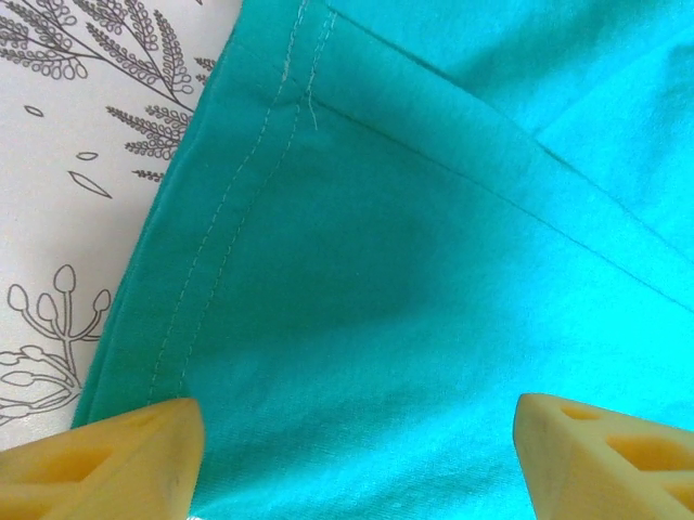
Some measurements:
the point at (106,477) z-depth ... 6.2 cm
range offset the point at (475,187) behind the point at (174,444) ... 4.1 cm
range offset the point at (517,289) behind the point at (240,330) ... 3.0 cm
the point at (590,177) depth value ... 13.8 cm
the point at (106,477) ↔ the point at (174,444) distance ... 2.0 cm
depth at the point at (343,207) ... 11.0 cm
